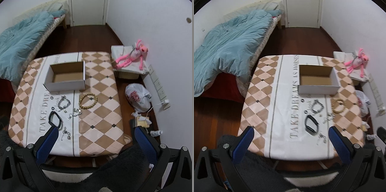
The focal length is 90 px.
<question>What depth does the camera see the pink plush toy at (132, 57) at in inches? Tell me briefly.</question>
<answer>Looks like 33.5 in.</answer>
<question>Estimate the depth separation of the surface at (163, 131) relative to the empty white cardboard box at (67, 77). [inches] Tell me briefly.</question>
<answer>Just about 5.8 in.</answer>
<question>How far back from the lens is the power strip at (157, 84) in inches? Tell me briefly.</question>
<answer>Somewhere near 26.8 in.</answer>
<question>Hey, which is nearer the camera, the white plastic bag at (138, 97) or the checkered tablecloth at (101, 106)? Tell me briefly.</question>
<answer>I'd say the checkered tablecloth.</answer>
